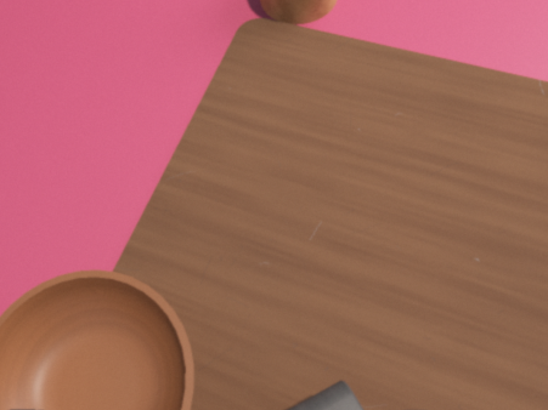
Depth check: which is nearer the camera, point (142,211) or the bowl at (88,385)? Tell me briefly. -> The bowl at (88,385), by the look of it.
How far away does point (244,305) sit from the point where this was shot? Tell me briefly. -> Depth: 21.2 cm.
What is the direct line distance between point (248,130) and the bowl at (88,385)? Answer in a sentence. -> It comes to 13.7 cm.
Depth check: is point (373,152) in front of point (493,398) from the camera's point of view? (yes/no) -> no
In the actual world, point (142,211) is how far from point (493,398)? Tell me briefly. -> Somewhere around 16.2 cm.
